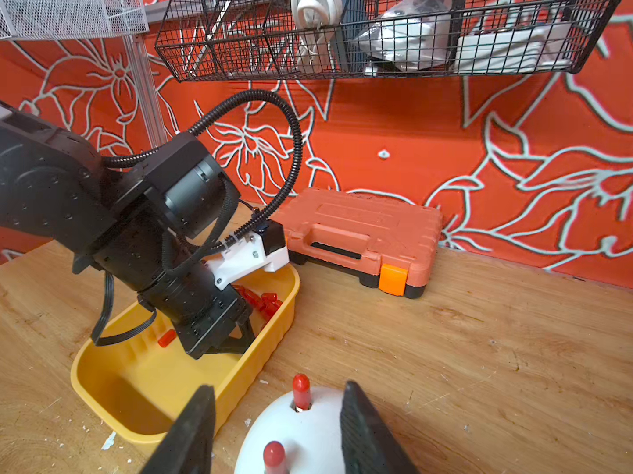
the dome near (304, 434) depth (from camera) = 17.8 centimetres
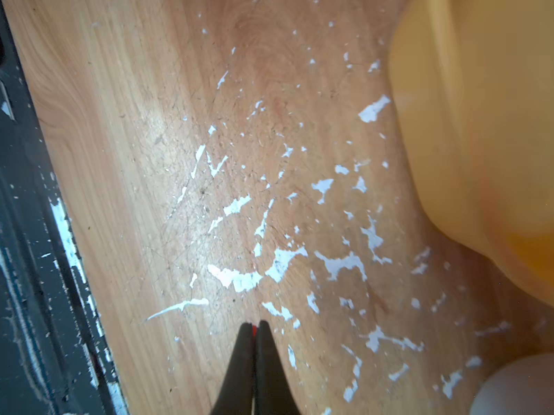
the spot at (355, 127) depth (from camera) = 15.4 centimetres
